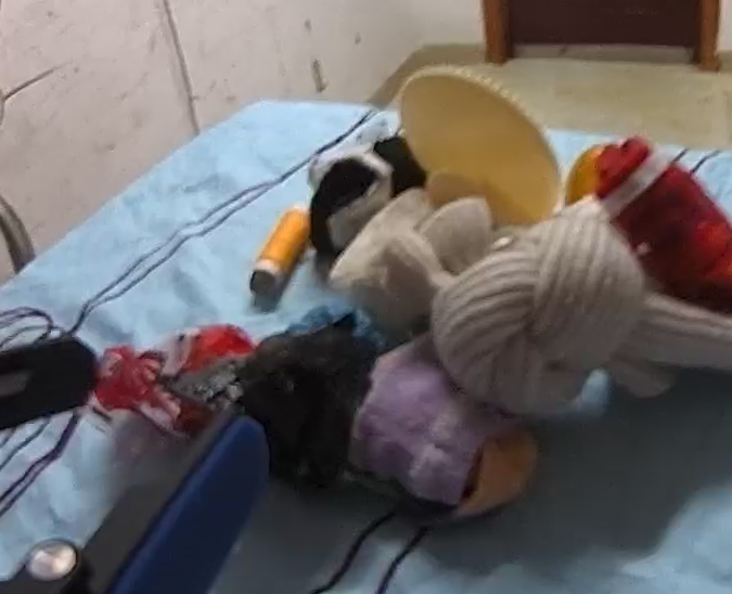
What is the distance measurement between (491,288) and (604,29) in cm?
249.4

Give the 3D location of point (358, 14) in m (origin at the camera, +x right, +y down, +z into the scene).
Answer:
(-0.058, -0.935, 2.106)

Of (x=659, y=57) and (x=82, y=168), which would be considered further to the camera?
(x=659, y=57)

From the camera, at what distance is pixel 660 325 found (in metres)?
0.18

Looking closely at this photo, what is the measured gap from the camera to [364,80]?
2215 mm

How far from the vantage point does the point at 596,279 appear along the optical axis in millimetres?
171

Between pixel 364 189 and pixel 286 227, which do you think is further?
pixel 286 227

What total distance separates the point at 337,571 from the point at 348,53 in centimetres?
208.5

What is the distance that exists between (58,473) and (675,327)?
23.2cm

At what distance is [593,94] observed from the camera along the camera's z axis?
7.013 feet

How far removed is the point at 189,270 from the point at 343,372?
16.2 cm

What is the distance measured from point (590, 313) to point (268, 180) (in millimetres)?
260

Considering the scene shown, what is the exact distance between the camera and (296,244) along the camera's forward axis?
314 millimetres

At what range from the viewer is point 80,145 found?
1.17 meters

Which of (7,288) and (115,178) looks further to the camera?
(115,178)

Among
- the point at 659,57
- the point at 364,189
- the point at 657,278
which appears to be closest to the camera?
the point at 657,278

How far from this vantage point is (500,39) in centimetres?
242.8

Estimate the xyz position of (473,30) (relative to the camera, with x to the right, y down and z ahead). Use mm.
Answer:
(396, -1057, 2486)

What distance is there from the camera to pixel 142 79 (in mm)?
1294

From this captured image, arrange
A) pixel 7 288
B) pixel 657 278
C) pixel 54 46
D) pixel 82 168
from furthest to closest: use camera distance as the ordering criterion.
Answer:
pixel 82 168 → pixel 54 46 → pixel 7 288 → pixel 657 278

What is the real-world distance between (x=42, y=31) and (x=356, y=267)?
1.07 m

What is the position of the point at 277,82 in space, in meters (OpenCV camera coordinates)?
(-0.260, -0.569, 1.749)

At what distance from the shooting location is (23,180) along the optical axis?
1.06 metres
